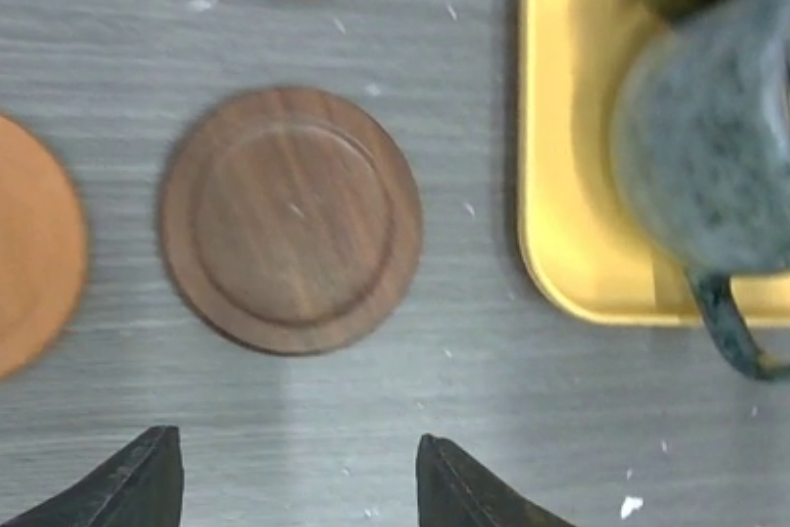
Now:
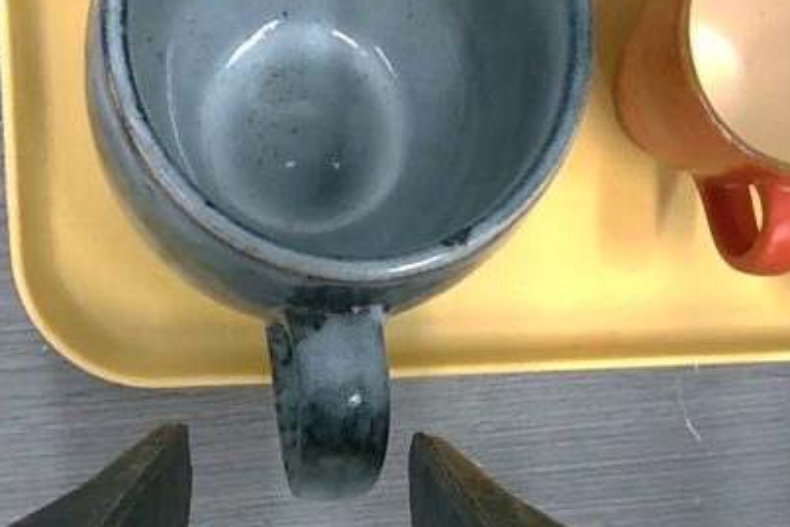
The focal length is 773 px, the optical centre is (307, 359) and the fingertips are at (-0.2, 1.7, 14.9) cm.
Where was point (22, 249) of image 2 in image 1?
[535, 207]
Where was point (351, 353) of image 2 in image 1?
out of view
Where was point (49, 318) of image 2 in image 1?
[543, 262]
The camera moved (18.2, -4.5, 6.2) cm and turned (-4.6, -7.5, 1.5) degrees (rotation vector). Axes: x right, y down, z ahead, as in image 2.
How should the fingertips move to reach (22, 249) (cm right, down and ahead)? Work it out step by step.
Match in image 1: (535, 207)
Lens distortion: small
Corrected for the turn = (535, 207) rotated by (4.6, 7.5, -1.5) degrees = (651, 124)
Parallax in x = 651 − 22 = 629 px
Pixels from centre = 651 − 307 = 344 px
Depth = (focal length × move right − pixels from centre × move ahead) / parallax = (773 × 18.2 − 344 × 6.2) / 629 = (14068.6 − 2132.8) / 629 = 11935.8 / 629 = 19.0 cm
Right of the camera = (x − centre x) × depth / focal length = (22 − 307) × 19.0 / 773 = -7.0 cm
Down from the camera = (y − centre y) × depth / focal length = (249 − 359) × 19.0 / 773 = -2.7 cm
Offset = (right, down, depth) − fingertips = (-7.0, -2.7, 19.0) − (-0.2, 1.7, 14.9) = (-6.8, -4.4, 4.1) cm
Is that point where the fingertips would close? no
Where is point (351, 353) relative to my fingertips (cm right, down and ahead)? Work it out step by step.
Match in image 1: out of view, so can't triangulate
Estimated depth ≈ 13.6 cm
Right of the camera = (x − centre x) × depth / focal length = (351 − 307) × 13.6 / 773 = 0.8 cm
Down from the camera = (y − centre y) × depth / focal length = (353 − 359) × 13.6 / 773 = -0.1 cm
Offset = (right, down, depth) − fingertips = (0.8, -0.1, 13.6) − (-0.2, 1.7, 14.9) = (1.0, -1.8, -1.3) cm
Is that point where the fingertips would close? no
